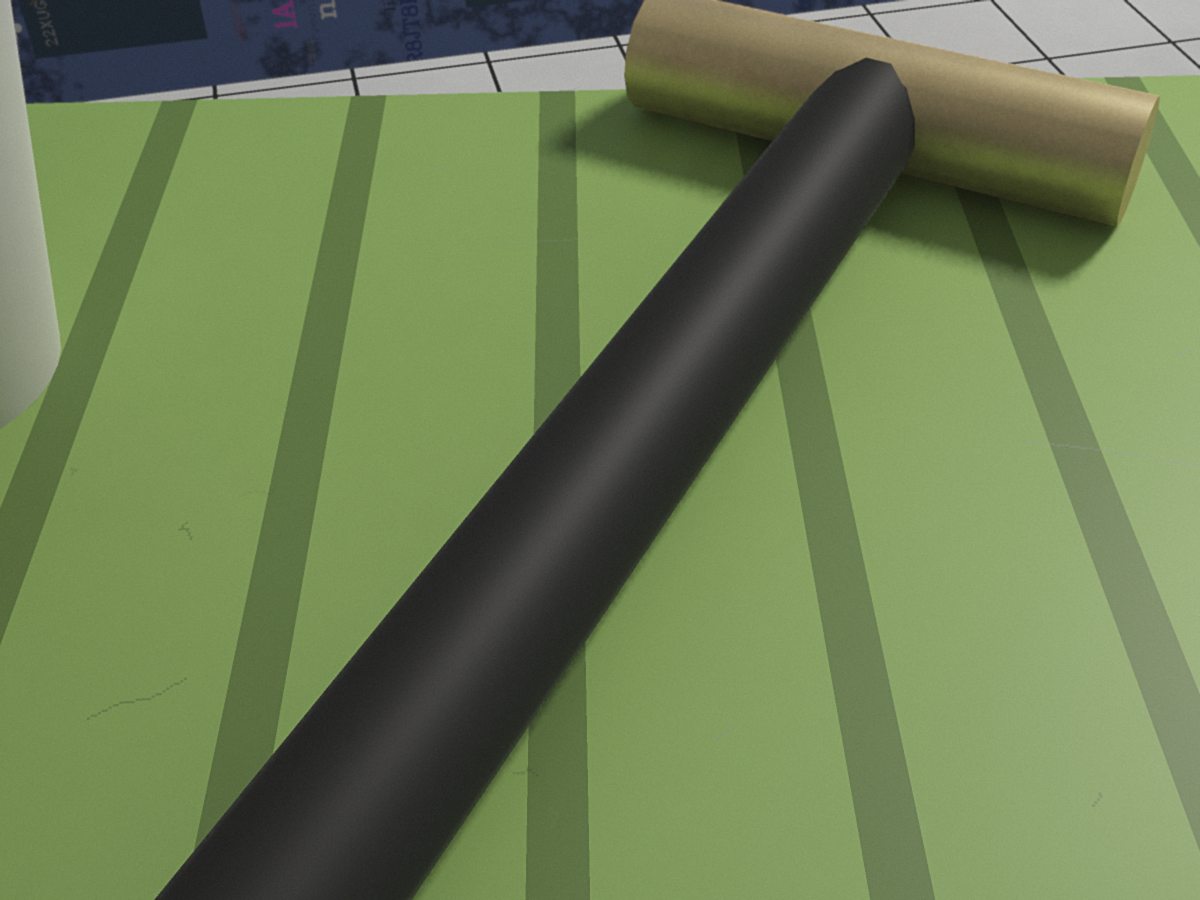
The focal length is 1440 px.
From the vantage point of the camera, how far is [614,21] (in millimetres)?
759

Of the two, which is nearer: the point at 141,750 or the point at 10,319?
the point at 141,750

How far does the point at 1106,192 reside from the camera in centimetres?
28.5

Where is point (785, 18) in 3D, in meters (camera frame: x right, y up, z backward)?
(0.040, 0.093, -0.312)

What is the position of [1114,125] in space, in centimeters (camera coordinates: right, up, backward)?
(10.1, 6.3, -28.2)

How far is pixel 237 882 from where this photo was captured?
163 mm

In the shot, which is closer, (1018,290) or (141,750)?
(141,750)

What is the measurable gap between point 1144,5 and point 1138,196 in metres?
0.09

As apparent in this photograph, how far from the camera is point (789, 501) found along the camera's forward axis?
241 millimetres

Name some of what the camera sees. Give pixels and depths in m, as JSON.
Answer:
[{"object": "hammer", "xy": [645, 421], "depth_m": 0.221}]

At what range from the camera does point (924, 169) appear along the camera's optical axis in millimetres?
303

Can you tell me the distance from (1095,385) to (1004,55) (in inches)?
4.97

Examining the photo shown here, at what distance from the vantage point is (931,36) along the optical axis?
362 mm

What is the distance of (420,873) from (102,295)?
15.8cm

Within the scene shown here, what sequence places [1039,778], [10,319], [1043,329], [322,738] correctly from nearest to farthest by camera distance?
1. [322,738]
2. [1039,778]
3. [10,319]
4. [1043,329]

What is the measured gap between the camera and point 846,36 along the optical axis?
306 millimetres

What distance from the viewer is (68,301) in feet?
0.94

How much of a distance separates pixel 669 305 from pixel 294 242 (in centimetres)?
9.7
